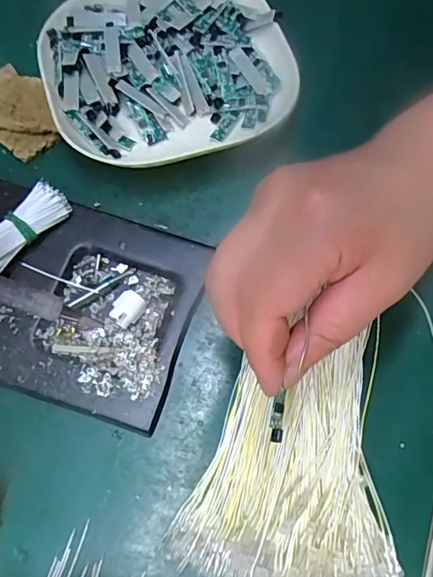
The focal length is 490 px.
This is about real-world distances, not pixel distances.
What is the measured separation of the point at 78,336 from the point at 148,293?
0.041 m

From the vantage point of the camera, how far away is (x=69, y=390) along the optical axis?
235 millimetres

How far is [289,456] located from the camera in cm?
22.4

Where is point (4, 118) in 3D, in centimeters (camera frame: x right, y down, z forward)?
(-12.1, -9.7, 28.3)

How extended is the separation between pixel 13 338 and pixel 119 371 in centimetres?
5.5

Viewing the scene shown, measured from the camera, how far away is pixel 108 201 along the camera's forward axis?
0.280 metres

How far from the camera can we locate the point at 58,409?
242mm

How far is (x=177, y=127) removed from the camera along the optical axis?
286 millimetres

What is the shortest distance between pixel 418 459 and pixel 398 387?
0.036m

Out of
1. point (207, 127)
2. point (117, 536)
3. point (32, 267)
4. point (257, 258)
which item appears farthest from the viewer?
point (207, 127)

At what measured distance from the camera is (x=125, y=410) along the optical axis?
23.2 cm

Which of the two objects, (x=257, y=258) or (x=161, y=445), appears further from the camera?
(x=161, y=445)

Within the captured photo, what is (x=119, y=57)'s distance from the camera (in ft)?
0.941

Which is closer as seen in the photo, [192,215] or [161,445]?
[161,445]

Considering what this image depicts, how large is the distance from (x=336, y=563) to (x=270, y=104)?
0.240 metres

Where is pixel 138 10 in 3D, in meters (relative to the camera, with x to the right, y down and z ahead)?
(-0.047, -0.170, 0.299)

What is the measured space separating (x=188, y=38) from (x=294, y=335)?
204 mm

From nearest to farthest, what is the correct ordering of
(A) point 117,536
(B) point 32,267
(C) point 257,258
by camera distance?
(C) point 257,258, (A) point 117,536, (B) point 32,267

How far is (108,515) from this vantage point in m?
0.228

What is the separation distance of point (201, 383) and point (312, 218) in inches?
4.64

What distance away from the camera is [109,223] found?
0.264 meters

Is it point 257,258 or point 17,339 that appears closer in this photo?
point 257,258

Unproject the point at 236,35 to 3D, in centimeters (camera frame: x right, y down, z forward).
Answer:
(1.2, -15.4, 29.4)
